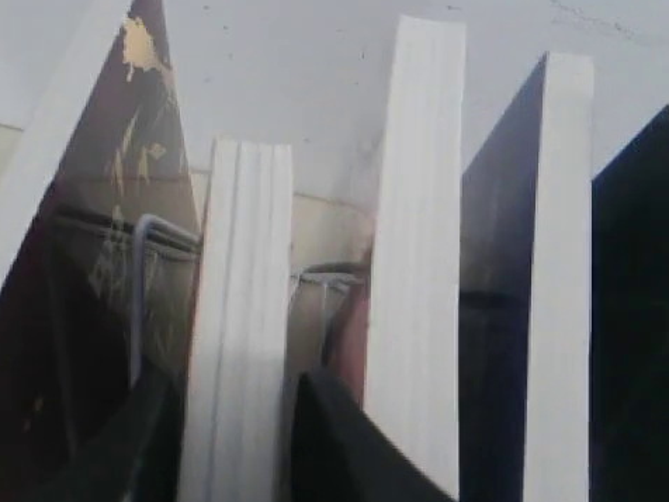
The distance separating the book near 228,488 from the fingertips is 1.6 cm.
